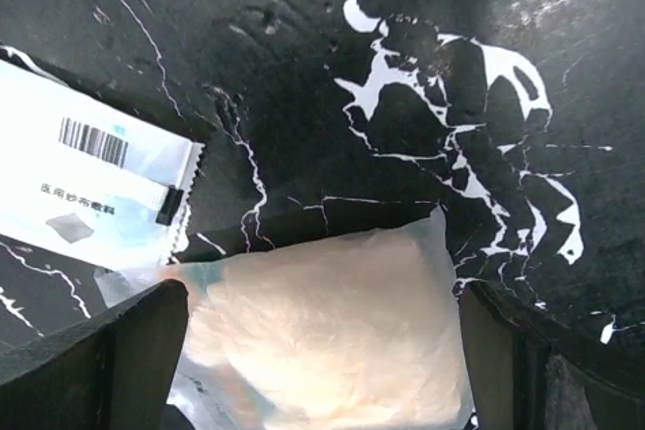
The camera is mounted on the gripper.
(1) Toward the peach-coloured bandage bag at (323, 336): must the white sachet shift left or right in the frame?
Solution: right
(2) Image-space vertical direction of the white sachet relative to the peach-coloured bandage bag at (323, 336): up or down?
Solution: up
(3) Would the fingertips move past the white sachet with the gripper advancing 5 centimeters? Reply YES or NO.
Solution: YES
